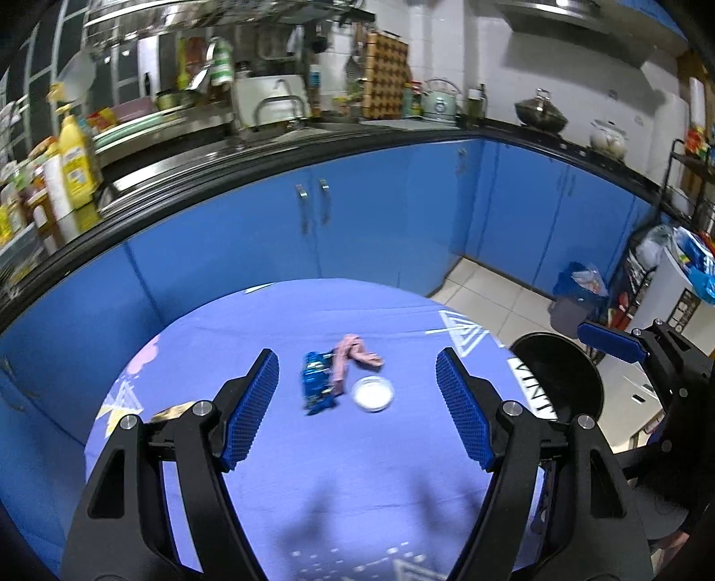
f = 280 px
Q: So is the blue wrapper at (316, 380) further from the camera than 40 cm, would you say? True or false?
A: false
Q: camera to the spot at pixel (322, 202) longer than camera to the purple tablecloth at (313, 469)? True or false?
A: true
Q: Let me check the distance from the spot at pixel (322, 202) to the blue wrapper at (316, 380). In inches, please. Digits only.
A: 16.5
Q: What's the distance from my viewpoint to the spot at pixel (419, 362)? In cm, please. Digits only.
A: 32.0
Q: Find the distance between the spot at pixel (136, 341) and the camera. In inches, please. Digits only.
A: 14.2
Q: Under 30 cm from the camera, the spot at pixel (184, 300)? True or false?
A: false
